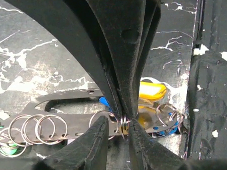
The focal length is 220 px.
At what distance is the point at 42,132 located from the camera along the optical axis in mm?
183

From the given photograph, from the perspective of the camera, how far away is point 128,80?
0.119 meters

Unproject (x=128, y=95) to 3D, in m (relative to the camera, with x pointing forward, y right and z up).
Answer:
(0.132, 0.009, -0.006)

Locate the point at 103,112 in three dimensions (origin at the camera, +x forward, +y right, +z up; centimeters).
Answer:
(19.1, -0.8, -2.5)

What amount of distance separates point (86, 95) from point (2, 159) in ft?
0.644

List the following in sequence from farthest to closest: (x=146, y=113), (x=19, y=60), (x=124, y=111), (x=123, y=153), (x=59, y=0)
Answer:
1. (x=19, y=60)
2. (x=123, y=153)
3. (x=146, y=113)
4. (x=124, y=111)
5. (x=59, y=0)

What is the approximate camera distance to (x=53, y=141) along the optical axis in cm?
18.6

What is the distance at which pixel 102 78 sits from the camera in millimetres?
123

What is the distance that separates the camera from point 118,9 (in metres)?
0.079

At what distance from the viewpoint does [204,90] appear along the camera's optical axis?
22.9cm

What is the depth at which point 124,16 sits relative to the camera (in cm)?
8.3

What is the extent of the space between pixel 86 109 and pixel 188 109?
10.7 cm

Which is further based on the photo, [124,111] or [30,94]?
[30,94]

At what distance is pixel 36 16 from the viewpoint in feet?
0.275

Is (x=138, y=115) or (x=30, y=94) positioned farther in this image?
(x=30, y=94)

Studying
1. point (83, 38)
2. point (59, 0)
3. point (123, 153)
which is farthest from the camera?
point (123, 153)

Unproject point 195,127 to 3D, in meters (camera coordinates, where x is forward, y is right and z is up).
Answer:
(0.217, 0.084, -0.043)

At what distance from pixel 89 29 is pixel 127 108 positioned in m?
0.065

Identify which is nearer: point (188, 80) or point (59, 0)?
point (59, 0)

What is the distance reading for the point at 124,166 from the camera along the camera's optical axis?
20.7 centimetres

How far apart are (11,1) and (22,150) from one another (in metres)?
0.180

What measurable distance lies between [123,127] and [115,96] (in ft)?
0.150

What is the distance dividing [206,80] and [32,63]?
7.71 inches
